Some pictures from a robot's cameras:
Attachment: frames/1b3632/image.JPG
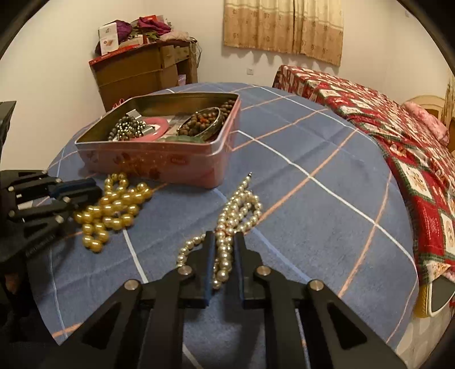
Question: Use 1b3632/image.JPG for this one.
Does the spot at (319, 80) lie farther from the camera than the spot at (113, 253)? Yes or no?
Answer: Yes.

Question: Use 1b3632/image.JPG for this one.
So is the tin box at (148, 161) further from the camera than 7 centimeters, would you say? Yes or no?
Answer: Yes.

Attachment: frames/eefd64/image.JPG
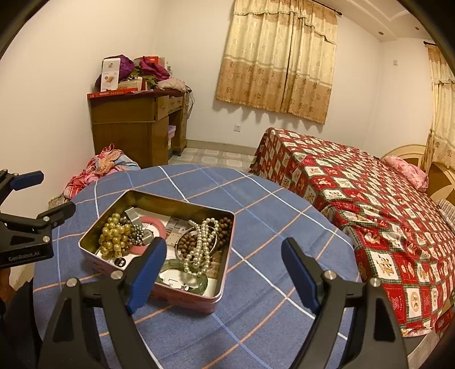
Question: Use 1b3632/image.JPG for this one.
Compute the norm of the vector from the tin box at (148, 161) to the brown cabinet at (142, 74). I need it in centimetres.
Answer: Roughly 120.0 centimeters in a straight line.

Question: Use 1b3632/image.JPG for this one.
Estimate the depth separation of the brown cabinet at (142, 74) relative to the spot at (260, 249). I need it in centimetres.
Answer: Depth difference is 78.6 centimeters.

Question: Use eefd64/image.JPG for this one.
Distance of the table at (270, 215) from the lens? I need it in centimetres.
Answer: 34.9 centimeters, roughly.

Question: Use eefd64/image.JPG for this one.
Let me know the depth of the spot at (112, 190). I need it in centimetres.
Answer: Close to 33.6 centimeters.

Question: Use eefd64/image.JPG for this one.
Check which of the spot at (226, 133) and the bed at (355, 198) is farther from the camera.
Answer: The spot at (226, 133) is farther.

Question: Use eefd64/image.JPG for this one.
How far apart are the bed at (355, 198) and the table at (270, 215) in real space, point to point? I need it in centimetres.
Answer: The distance is about 35.7 centimeters.

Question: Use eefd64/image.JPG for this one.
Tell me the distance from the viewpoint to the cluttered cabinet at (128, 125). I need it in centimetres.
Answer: Around 105.3 centimeters.

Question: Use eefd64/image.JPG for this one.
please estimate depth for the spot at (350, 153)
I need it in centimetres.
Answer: Close to 116.4 centimeters.

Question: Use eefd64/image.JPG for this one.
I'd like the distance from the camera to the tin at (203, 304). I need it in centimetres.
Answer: 15.9 centimeters from the camera.

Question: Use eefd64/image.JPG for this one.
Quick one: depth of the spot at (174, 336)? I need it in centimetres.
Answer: Roughly 14.2 centimeters from the viewpoint.

